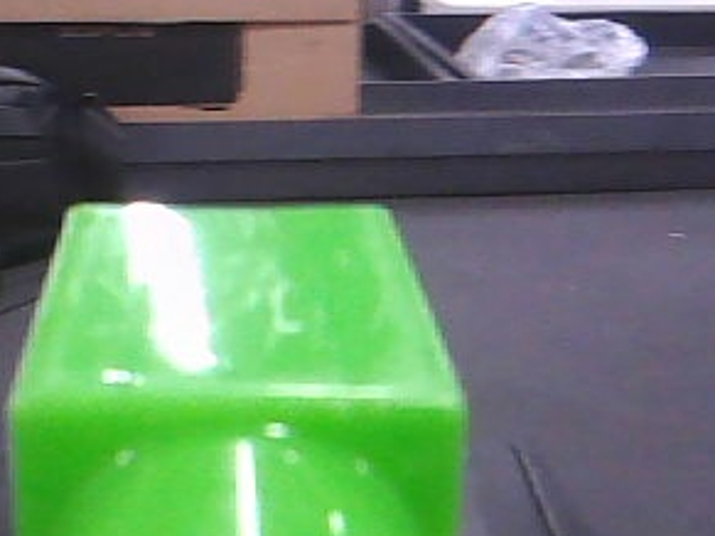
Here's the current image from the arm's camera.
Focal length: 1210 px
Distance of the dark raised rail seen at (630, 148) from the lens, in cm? 113.1 cm
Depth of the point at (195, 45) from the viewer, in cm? 102.0 cm
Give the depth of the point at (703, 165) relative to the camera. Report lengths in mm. 1156 mm
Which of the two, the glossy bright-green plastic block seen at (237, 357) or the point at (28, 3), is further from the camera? the point at (28, 3)
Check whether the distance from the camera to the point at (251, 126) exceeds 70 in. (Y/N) N
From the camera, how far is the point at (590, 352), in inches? 33.0 in
